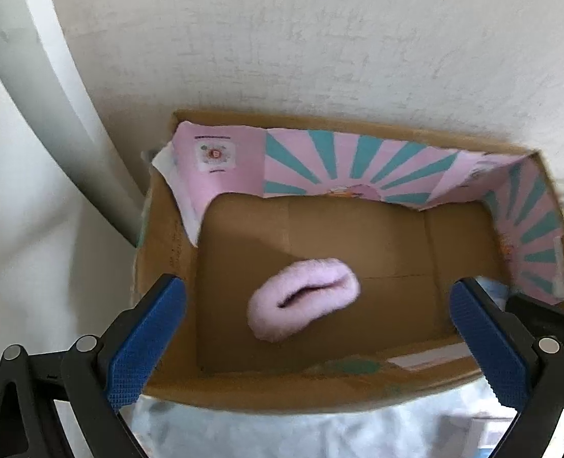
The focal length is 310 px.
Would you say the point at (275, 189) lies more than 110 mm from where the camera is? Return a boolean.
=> True
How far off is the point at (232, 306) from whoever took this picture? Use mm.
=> About 254 mm.
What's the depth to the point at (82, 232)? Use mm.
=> About 235 mm.
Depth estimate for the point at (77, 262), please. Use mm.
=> About 227 mm.
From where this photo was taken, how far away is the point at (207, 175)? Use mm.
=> About 245 mm.
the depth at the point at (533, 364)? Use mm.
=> About 55 mm.
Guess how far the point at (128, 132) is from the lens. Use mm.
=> About 222 mm.
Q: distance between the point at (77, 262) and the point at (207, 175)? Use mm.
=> About 137 mm.
